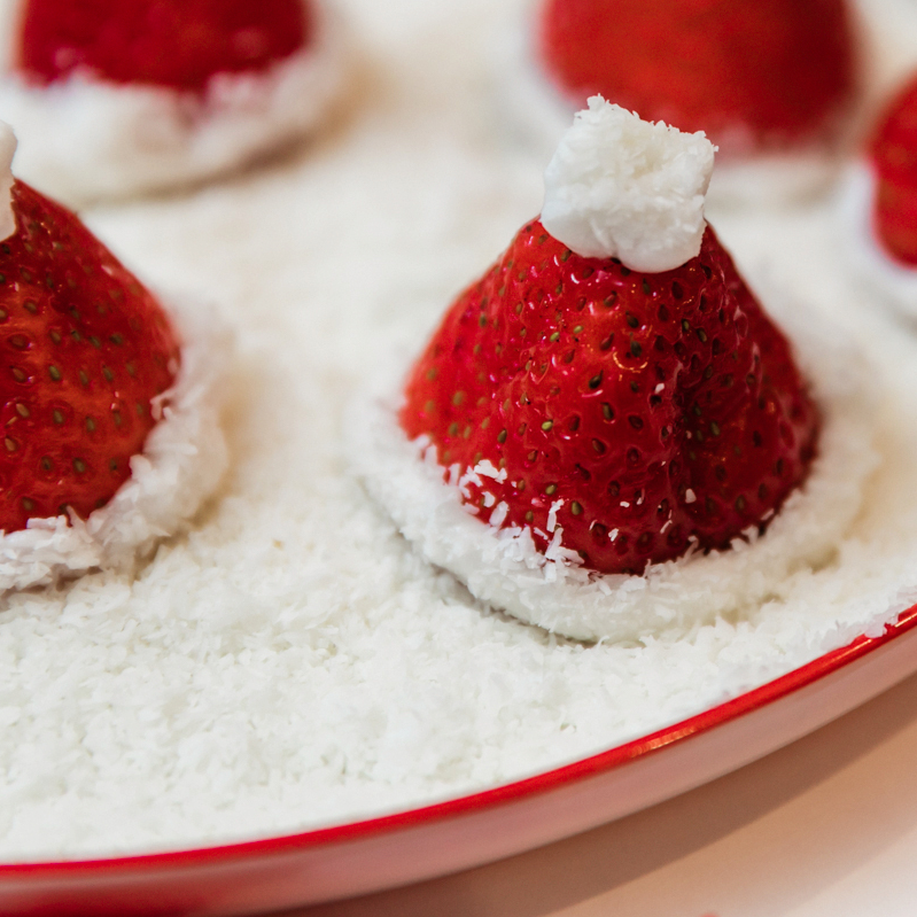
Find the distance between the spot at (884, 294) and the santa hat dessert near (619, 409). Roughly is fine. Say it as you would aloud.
Two inches.
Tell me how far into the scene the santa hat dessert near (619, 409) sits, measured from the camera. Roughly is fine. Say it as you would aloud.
Nine inches.
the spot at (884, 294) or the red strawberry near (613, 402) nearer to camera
The red strawberry near (613, 402).
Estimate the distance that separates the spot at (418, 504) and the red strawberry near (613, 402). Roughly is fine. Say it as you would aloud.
One inch.
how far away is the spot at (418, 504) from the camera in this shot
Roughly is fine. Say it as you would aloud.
Nine inches.
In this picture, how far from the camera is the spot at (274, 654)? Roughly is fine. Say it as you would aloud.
Nine inches.
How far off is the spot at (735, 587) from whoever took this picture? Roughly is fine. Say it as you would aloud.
Nine inches.
